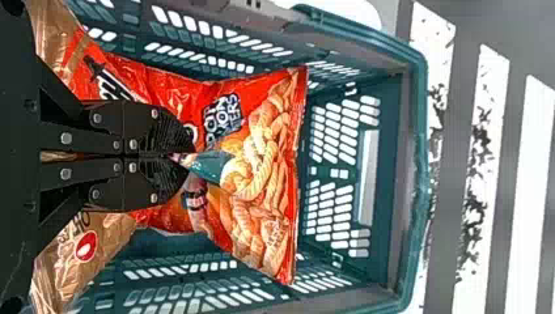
Estimate the true distance between point (498, 62) and point (536, 69). (Unit: metres) Just the number.
0.63
Is point (541, 232) nearer to the camera than point (436, 49), or the other way round?
point (436, 49)
How far into the scene is point (521, 203), counting from the camera? (Unit: metres) Just the number.
2.31
What distance is point (536, 69) from the camera at? (Unit: metres) Just the number.
2.37
What distance separates point (498, 62) from the camera? (Unit: metres) Just the number.
2.07
